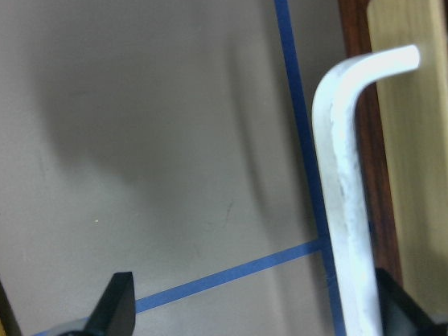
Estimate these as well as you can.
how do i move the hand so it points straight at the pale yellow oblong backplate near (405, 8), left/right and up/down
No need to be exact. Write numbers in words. Right by two inches / up by four inches
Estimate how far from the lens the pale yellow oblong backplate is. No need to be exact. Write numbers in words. Six inches
